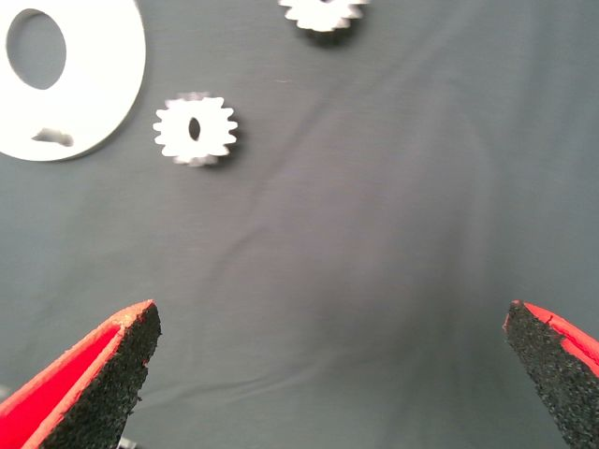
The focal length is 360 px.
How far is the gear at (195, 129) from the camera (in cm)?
23.2
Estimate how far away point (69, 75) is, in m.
0.23
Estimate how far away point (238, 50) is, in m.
0.22
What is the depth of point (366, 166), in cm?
22.2
